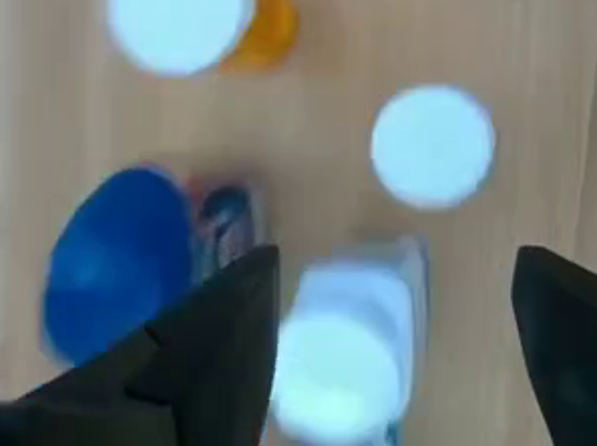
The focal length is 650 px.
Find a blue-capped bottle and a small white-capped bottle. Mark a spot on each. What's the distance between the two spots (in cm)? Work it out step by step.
Blue-capped bottle: at (115, 278), depth ≈ 18.3 cm
Small white-capped bottle: at (433, 145), depth ≈ 17.9 cm
Offset in the image plane ≈ 9.6 cm
Depth offset = 18.3 - 17.9 = 0.4 cm
Distance = √(offset in the image plane² + depth offset²) = √(9.6² + 0.4²) = 9.6 cm
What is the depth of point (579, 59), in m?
0.234
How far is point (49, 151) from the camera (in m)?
0.339
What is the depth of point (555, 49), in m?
0.236
